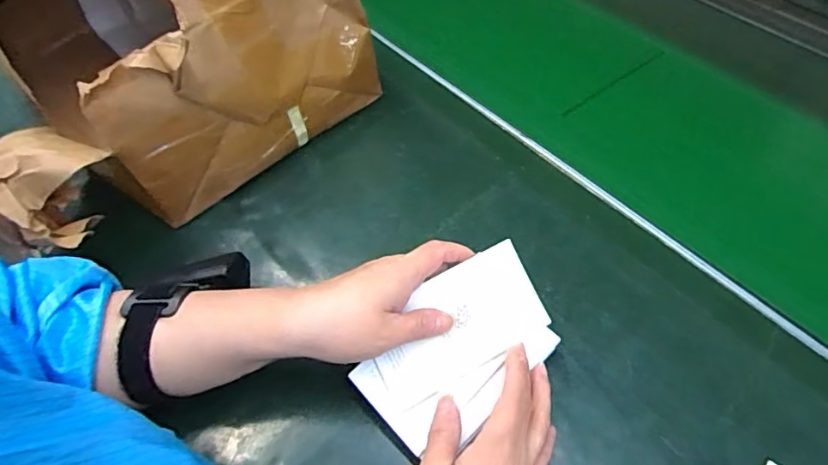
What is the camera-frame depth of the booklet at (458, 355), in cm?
35.4
